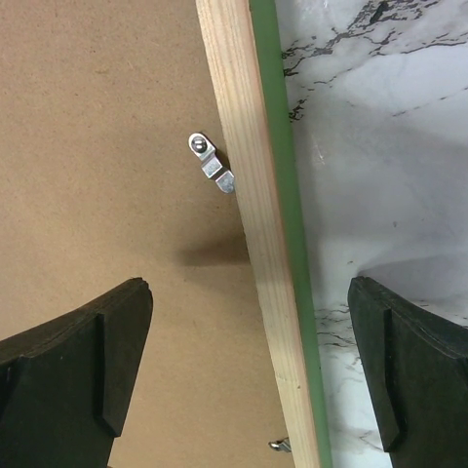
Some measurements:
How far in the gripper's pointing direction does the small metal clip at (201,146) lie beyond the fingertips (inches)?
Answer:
roughly 1.3 inches
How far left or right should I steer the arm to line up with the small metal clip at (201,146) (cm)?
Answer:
left 1.7 centimeters
